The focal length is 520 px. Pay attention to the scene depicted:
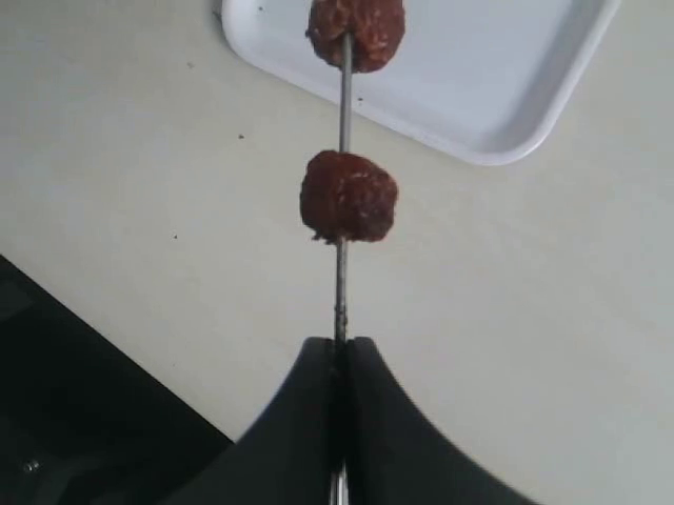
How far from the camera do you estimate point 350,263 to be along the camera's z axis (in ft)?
0.987

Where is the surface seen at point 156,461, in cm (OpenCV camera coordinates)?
(-13.3, 17.1, 39.0)

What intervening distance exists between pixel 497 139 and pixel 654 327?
0.122 m

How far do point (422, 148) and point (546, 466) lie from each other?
183mm

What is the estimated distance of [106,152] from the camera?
1.111 feet

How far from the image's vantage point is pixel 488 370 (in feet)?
0.934

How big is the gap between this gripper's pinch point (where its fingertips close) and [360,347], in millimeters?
15

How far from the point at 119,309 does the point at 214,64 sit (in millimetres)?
170

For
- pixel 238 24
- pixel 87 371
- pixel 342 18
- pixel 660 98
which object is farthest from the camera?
pixel 87 371

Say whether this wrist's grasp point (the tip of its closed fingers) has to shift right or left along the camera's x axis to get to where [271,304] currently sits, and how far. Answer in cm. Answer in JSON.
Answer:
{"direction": "left", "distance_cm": 4.0}

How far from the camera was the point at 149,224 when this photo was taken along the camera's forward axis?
0.335 m

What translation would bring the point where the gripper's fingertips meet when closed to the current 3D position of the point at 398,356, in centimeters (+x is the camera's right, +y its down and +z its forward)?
(3.5, 3.8, 17.7)

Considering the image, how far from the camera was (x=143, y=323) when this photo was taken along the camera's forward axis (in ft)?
1.119

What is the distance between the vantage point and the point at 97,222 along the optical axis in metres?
0.345

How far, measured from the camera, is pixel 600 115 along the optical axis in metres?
0.261

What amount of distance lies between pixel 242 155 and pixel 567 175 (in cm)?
18.1

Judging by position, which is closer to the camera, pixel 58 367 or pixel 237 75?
pixel 237 75

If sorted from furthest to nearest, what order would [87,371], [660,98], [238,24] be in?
1. [87,371]
2. [238,24]
3. [660,98]

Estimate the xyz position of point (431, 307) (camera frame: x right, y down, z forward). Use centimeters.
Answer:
(5.4, 4.3, 29.0)

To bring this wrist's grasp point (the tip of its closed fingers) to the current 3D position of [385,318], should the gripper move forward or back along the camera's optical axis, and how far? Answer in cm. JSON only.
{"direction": "forward", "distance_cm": 17.8}

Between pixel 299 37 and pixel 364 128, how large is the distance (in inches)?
2.55

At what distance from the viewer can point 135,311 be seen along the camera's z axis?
34.2 cm

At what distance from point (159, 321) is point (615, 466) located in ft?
0.901

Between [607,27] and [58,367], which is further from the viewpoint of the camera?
[58,367]

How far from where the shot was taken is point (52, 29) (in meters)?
0.343

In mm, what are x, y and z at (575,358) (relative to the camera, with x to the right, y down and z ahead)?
(125, 66, 272)

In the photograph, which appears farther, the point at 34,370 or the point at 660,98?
the point at 34,370
